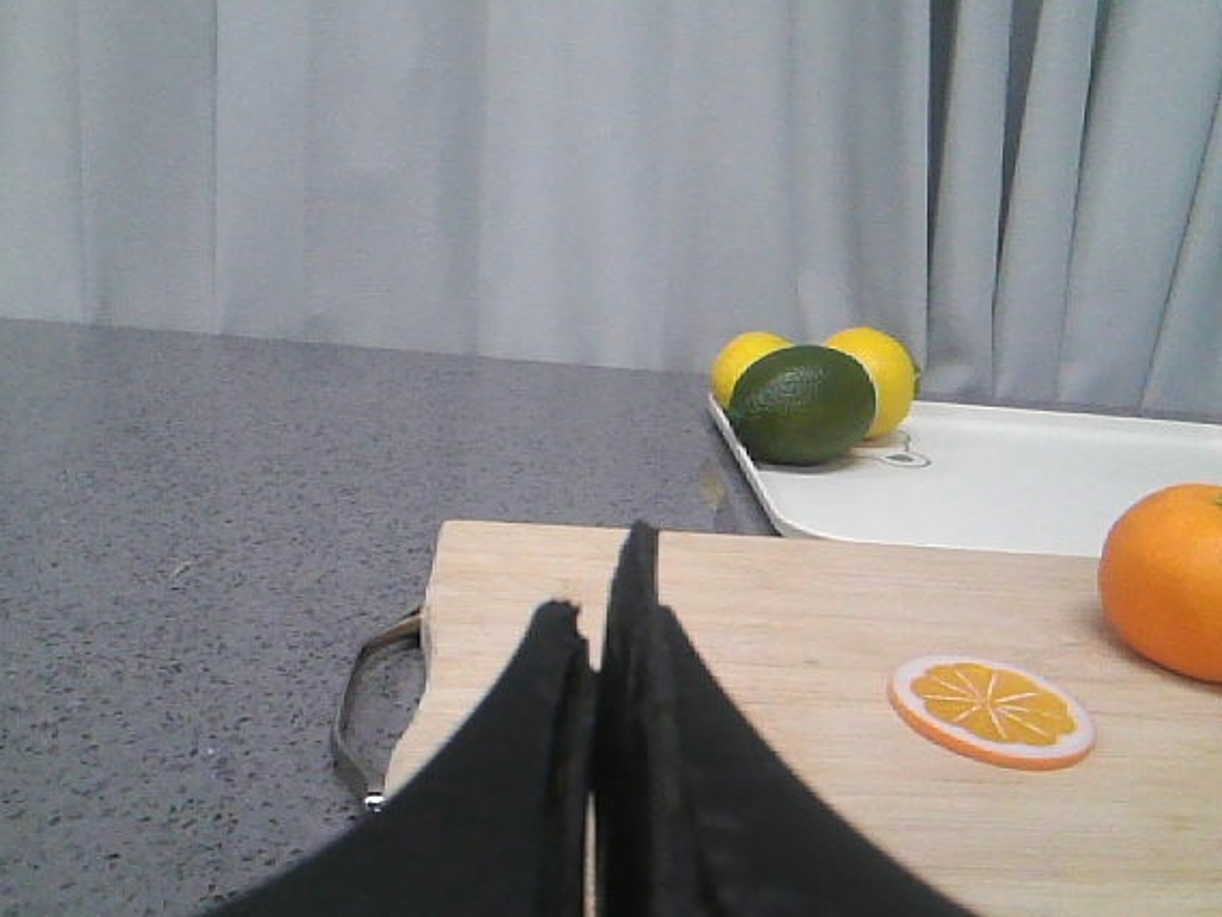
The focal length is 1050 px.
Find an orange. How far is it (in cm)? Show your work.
Location: (1199, 582)
Opposite edges: (1200, 485), (1200, 679)
Apparent size = 679 - 485 = 194 px
True size ≈ 6.6 cm
Distance from the camera = focal length × true size / apparent size = 1050 × 6.6 / 194 = 35.7 cm
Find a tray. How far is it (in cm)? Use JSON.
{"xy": [969, 476], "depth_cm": 59.4}
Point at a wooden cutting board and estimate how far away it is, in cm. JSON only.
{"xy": [1145, 862], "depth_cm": 25.9}
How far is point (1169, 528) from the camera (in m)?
0.355
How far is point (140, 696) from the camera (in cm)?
31.2
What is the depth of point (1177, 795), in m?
0.288
